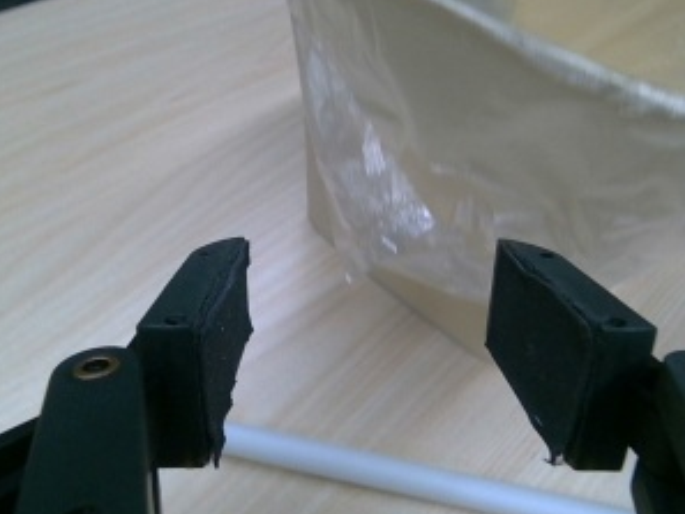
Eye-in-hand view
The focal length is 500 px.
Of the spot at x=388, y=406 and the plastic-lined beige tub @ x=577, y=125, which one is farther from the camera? the spot at x=388, y=406
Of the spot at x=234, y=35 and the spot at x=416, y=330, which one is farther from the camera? the spot at x=234, y=35
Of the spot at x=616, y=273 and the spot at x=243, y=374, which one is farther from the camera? the spot at x=243, y=374
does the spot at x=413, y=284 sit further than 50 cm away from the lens no
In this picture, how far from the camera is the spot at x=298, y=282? 24.5 cm
